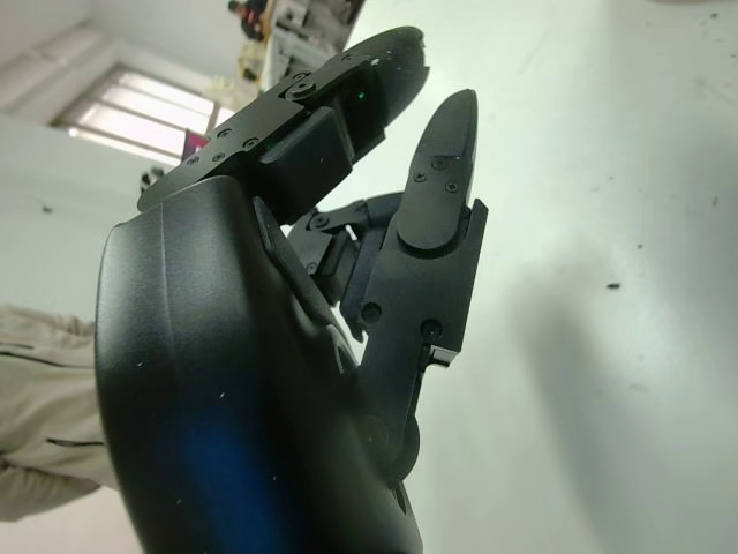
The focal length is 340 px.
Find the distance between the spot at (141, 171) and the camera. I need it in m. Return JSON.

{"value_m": 2.585}

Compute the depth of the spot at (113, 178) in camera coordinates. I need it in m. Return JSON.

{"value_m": 2.422}

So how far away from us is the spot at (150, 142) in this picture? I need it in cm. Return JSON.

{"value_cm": 311.4}

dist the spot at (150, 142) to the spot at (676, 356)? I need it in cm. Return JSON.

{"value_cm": 380.5}

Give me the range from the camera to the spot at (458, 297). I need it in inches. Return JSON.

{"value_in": 3.0}

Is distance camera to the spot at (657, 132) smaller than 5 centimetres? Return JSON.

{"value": false}

